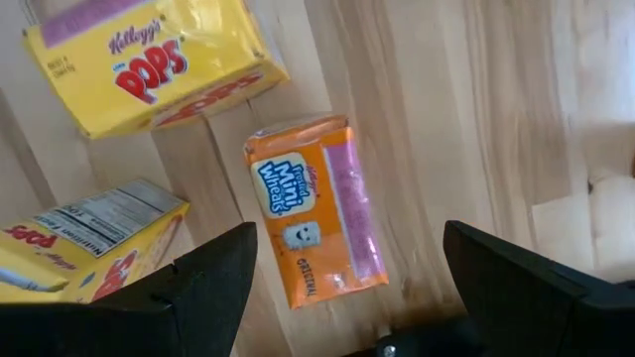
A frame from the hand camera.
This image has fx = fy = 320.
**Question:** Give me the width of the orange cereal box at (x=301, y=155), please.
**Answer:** 3.9 centimeters.

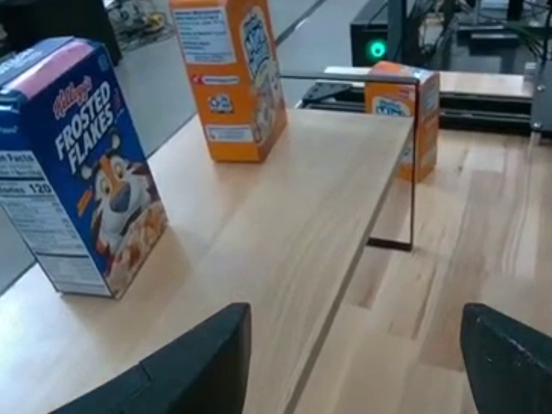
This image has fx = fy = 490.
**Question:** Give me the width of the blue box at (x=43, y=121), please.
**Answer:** 7.9 centimeters.

